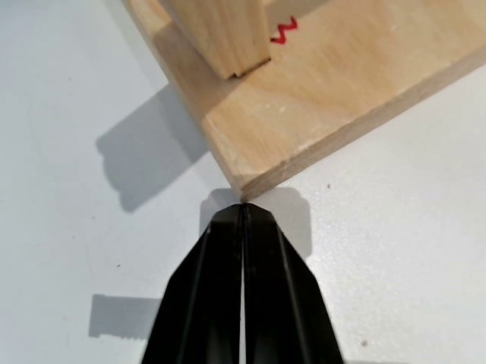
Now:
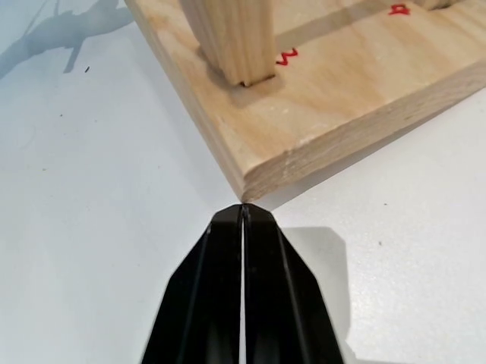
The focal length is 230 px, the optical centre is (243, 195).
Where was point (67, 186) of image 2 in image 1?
out of view
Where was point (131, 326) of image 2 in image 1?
[20, 274]
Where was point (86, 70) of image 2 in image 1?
out of view
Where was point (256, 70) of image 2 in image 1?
moved
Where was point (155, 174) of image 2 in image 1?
[62, 91]
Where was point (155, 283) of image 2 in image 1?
[52, 226]
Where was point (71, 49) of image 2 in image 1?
out of view
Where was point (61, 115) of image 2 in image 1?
out of view
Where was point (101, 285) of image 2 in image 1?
out of view
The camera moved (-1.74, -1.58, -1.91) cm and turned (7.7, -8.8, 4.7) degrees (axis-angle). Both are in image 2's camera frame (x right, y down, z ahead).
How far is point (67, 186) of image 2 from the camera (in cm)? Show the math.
Match in image 1: out of view, so can't triangulate
Depth by eye ≈ 17.7 cm
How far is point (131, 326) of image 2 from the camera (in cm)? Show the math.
Match in image 1: (20, 274)
Lens distortion: small
With the camera's turn undone = (20, 274) rotated by (-7.7, 8.8, -4.7) degrees = (77, 314)
Parallax in x = 77 − 131 = -54 px
Pixels from centre = 77 − 243 = -166 px
Depth = (focal length × move right − pixels from centre × move ahead) / parallax = (230 × (-1.74) − (-166) × (-1.91)) / (-54) = (-400.2 − 317.06) / (-54) = -717.26 / (-54) = 13.3 cm
